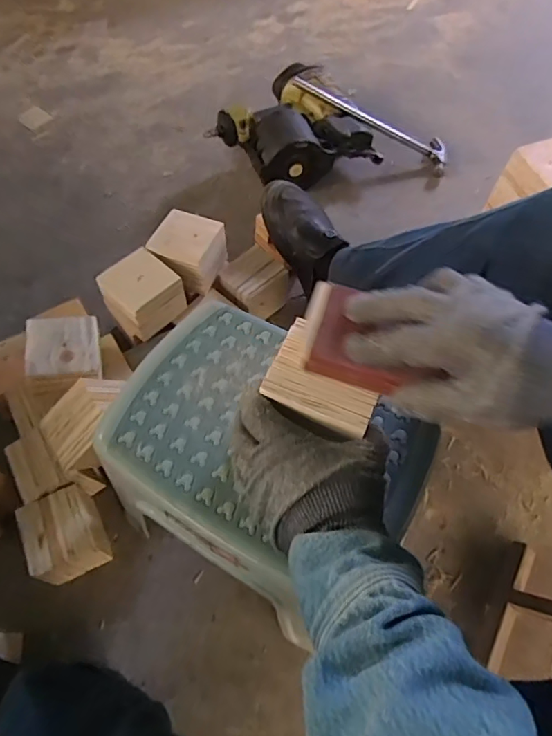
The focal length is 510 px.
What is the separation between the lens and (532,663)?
2.170ft

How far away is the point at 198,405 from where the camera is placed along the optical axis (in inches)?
19.99

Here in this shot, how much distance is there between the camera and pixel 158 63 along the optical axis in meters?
1.318

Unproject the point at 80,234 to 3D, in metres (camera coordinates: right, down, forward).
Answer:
(-0.405, -0.276, 1.048)

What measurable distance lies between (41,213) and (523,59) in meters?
1.291

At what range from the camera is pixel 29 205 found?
1063mm

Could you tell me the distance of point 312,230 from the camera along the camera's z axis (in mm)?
868

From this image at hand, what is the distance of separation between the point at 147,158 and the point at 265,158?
0.310 m

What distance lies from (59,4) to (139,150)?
0.720 metres

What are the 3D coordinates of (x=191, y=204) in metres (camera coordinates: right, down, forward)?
(-0.179, -0.348, 1.076)

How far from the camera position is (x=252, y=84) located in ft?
4.317

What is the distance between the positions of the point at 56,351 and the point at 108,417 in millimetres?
241

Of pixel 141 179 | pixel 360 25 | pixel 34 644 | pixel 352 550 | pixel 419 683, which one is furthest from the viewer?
pixel 360 25

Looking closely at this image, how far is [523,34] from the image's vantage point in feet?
4.602

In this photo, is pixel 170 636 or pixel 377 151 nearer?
pixel 170 636

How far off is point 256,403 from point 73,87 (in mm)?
1261

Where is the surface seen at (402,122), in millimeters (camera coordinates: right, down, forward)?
(306, -595, 1226)

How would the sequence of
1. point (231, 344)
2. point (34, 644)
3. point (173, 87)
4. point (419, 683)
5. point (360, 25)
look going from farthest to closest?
point (360, 25)
point (173, 87)
point (34, 644)
point (231, 344)
point (419, 683)

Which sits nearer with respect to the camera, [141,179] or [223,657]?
[223,657]

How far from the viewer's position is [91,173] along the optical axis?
110.3 cm

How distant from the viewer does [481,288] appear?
0.370 metres

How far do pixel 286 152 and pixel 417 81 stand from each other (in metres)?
0.552

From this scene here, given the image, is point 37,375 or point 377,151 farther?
point 377,151
